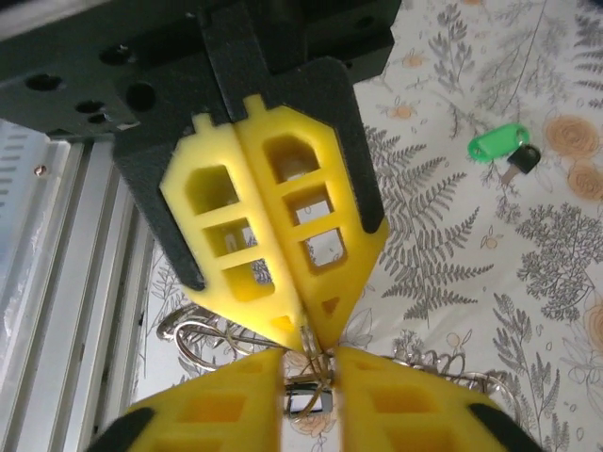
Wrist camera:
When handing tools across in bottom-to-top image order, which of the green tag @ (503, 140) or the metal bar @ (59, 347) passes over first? the metal bar
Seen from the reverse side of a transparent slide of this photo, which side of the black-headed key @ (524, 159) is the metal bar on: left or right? right
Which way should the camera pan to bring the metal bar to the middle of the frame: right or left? left
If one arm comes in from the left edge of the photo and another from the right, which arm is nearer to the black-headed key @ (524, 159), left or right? right
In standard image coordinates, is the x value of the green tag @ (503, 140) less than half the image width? no
